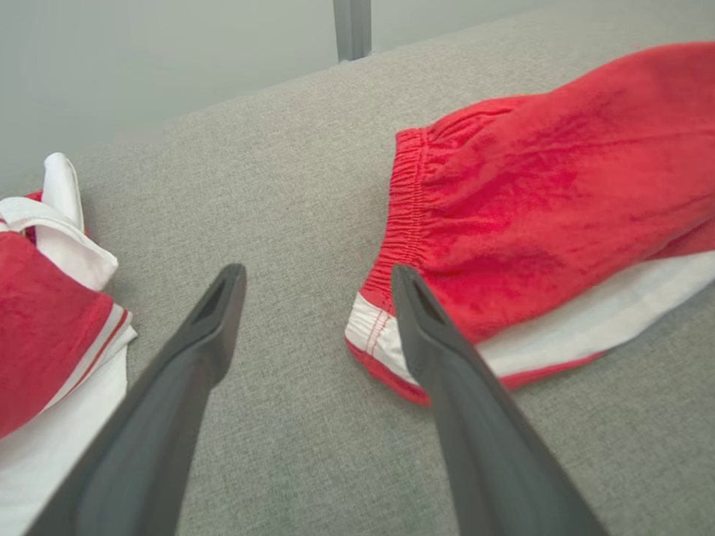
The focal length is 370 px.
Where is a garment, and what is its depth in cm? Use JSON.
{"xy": [589, 190], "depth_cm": 13.2}
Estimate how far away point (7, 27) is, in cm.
49.7
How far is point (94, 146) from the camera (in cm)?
38.2
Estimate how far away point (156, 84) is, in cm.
62.4
